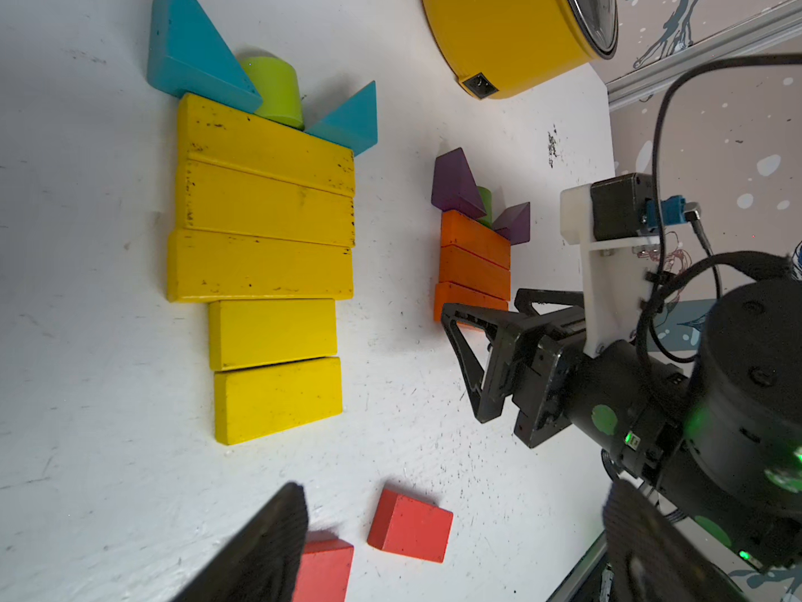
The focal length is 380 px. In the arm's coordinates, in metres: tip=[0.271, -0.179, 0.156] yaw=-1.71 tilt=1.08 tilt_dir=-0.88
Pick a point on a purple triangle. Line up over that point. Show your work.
Purple triangle: pixel (455, 194)
Going straight down, the gripper lands at: (237, 446)
Error right in the picture ≈ 0.135 m
Error up in the picture ≈ 0.160 m
Picture right, in the arm's axes = (cos(yaw), sin(yaw)) = (cos(-1.71), sin(-1.71)) = (-0.139, -0.990)
Picture up, in the arm's axes = (-sin(yaw), cos(yaw)) = (0.990, -0.139)
Move = error right * picture right + error up * picture up = 0.135 * (-0.139, -0.990) + 0.160 * (0.990, -0.139) = (0.140, -0.156) m
New position = tip + move = (0.271, -0.179) + (0.140, -0.156) = (0.411, -0.335) m
Distance to move = sqrt(0.140^2 + (-0.156)^2) = 0.210 m
Lined up already (within 0.02 m)? 0.210 >= 0.02, so no
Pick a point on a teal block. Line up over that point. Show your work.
Teal block: pixel (191, 60)
Going straight down, the gripper lands at: (237, 446)
Error right in the picture ≈ -0.045 m
Error up in the picture ≈ 0.151 m
Picture right, in the arm's axes = (cos(yaw), sin(yaw)) = (cos(-1.71), sin(-1.71)) = (-0.139, -0.990)
Picture up, in the arm's axes = (-sin(yaw), cos(yaw)) = (0.990, -0.139)
Move = error right * picture right + error up * picture up = -0.045 * (-0.139, -0.990) + 0.151 * (0.990, -0.139) = (0.156, 0.024) m
New position = tip + move = (0.271, -0.179) + (0.156, 0.024) = (0.427, -0.155) m
Distance to move = sqrt(0.156^2 + 0.024^2) = 0.158 m
Lined up already (within 0.02 m)? 0.158 >= 0.02, so no
